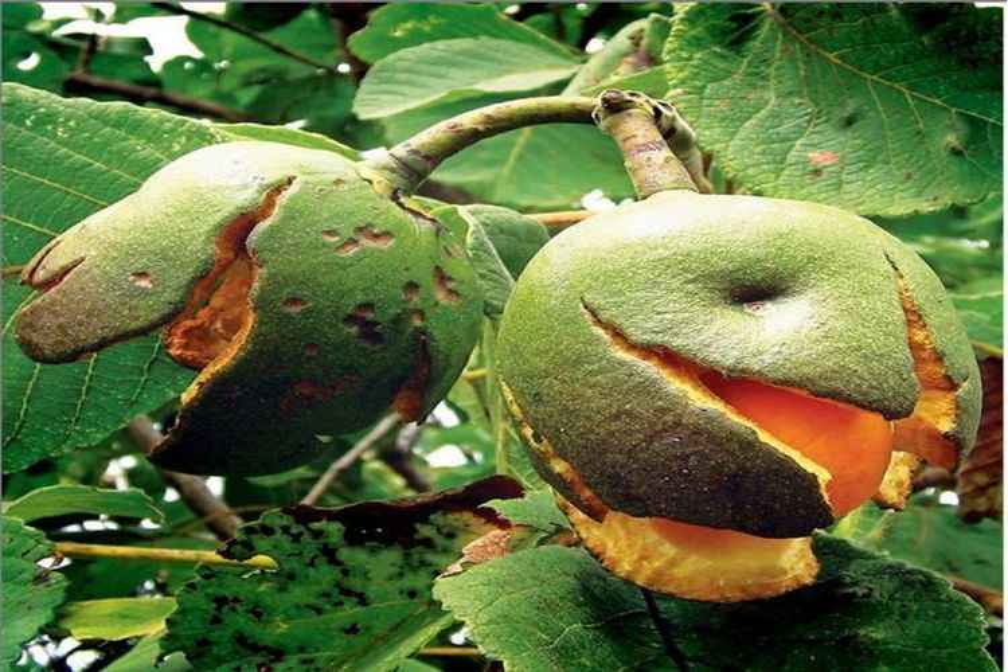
How far from the thin twig located at column 156, row 555 is the brown woody branch located at column 187, row 484?

approx. 13.1 cm

For this image, determine the depth of the thin twig located at column 156, row 555.

approx. 43.2 cm

Let's figure out how wide the brown woody branch located at column 187, row 484 is.

approx. 0.6 cm

The brown woody branch located at column 187, row 484 — depth?

approx. 56.2 cm

Let me know the depth of the green leaf located at column 456, row 73.

approx. 50.1 cm

